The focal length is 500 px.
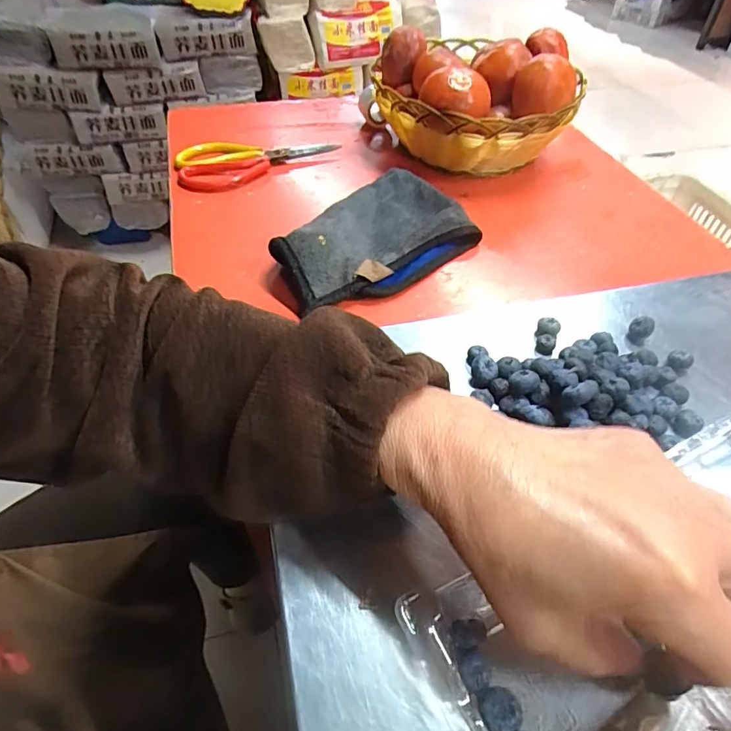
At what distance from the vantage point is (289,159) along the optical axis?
0.663m

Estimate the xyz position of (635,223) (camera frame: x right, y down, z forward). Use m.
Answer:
(0.312, -0.164, 0.566)

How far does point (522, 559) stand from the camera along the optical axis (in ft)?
0.571

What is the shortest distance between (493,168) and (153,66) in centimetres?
129.2

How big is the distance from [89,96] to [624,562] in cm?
179.9

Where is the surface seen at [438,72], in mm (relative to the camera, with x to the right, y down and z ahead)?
(86, -344, 585)

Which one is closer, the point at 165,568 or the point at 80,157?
the point at 165,568

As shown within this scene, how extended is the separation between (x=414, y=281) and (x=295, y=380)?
28.2 cm

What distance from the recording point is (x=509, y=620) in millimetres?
185

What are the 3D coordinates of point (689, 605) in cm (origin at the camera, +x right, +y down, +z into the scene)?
(10.1, 7.5, 15.2)

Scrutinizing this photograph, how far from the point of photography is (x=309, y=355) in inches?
9.32

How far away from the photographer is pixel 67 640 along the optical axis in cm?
45.7

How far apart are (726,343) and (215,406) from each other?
0.366 metres

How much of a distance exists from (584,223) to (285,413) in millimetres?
477

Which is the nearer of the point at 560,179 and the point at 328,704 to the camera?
the point at 328,704

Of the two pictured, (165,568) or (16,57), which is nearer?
(165,568)

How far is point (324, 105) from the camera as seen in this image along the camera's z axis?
0.816 metres

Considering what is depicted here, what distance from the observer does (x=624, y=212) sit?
579 mm

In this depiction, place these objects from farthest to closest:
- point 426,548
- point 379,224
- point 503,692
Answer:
point 379,224 → point 426,548 → point 503,692

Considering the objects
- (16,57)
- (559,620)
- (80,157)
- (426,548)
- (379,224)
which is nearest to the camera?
(559,620)

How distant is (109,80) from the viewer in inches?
57.47

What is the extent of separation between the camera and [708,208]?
1003mm

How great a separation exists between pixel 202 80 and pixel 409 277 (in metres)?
1.514
